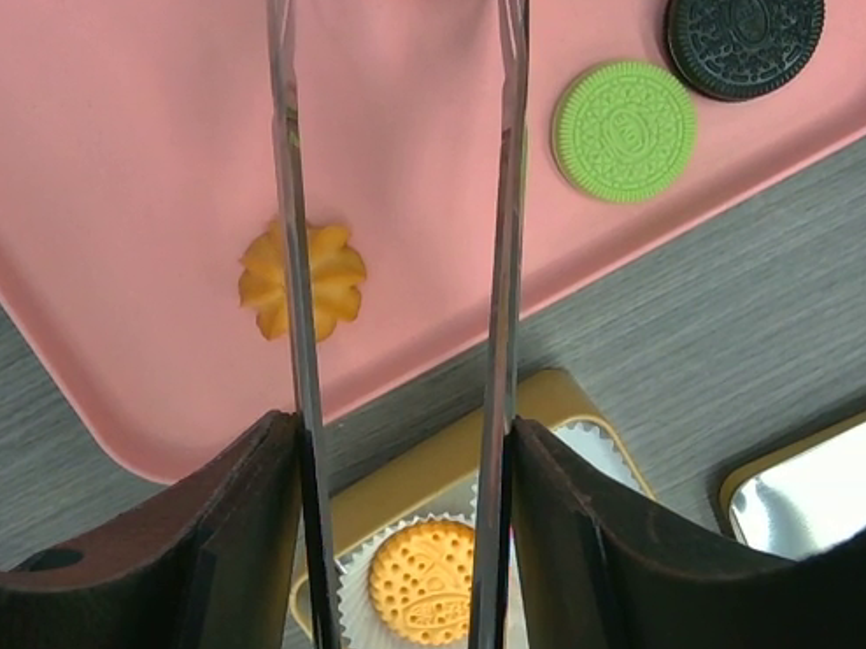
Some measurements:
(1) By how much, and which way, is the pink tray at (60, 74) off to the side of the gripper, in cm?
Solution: The lateral shift required before the jaws line up with the pink tray at (60, 74) is 11.2 cm left.
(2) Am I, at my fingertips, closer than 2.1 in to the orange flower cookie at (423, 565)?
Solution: No
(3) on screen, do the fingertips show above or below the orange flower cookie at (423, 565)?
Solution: The fingertips appear above the orange flower cookie at (423, 565) in the image.
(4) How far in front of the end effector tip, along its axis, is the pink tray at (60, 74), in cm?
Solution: The pink tray at (60, 74) lies ahead of the gripper tips, along the gripper axis, by 12.8 cm.
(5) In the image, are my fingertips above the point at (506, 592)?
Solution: Yes.
